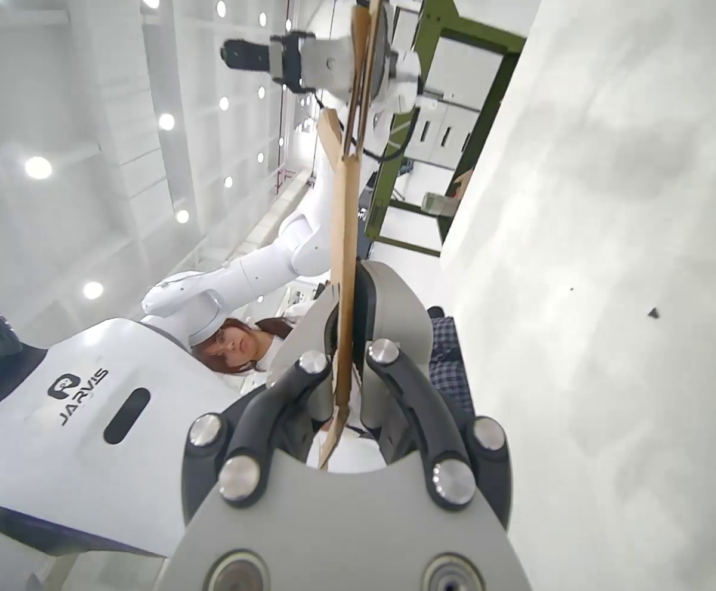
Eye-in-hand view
pixel (x=612, y=98) depth	24.3 cm
Distance (pixel (x=228, y=421), pixel (x=651, y=228))	29.1 cm
depth at pixel (x=145, y=275)	447.5 cm
pixel (x=228, y=421) range from camera	7.1 cm
camera depth of pixel (x=222, y=9)	405.8 cm
